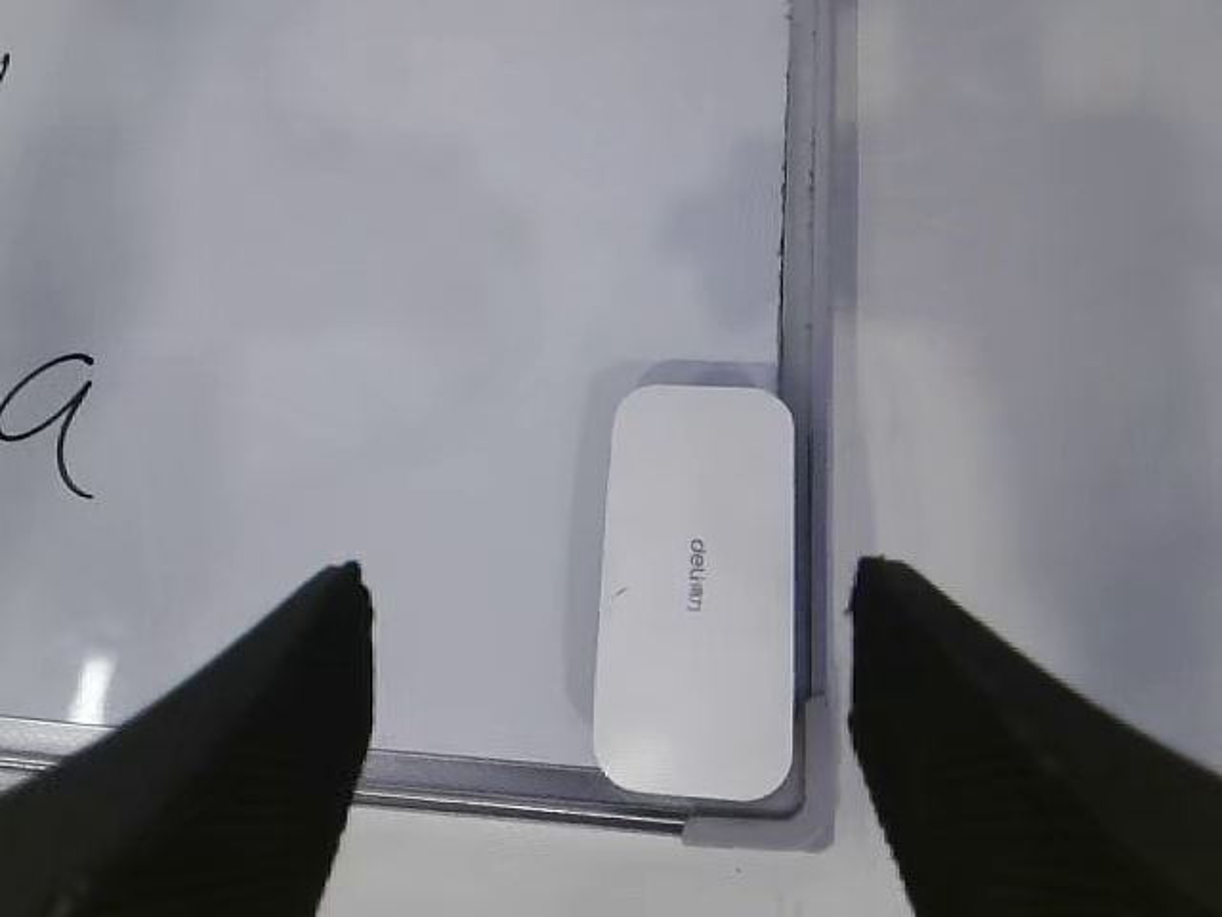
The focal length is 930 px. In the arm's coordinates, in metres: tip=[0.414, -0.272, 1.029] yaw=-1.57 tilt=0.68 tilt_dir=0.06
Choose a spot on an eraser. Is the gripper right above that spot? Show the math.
Eraser: pixel (694, 591)
Going straight down, the gripper lands at: (624, 647)
Gap right in the image ~ 0.023 m
Gap up in the image ~ 0.017 m
Image right, in the arm's axes = (cos(yaw), sin(yaw)) = (cos(-1.57), sin(-1.57)) = (0.001, -1.000)
Image up, in the arm's axes = (-sin(yaw), cos(yaw)) = (1.000, 0.001)
Move = gap right * image right + gap up * image up = 0.023 * (0.001, -1.000) + 0.017 * (1.000, 0.001) = (0.017, -0.023) m
Target = tip + move = (0.414, -0.272) + (0.017, -0.023) = (0.431, -0.295) m
Distance to move = sqrt(0.017**2 + (-0.023)**2) = 0.029 m
Lined up (within 0.02 m)? 0.029 >= 0.02, so no
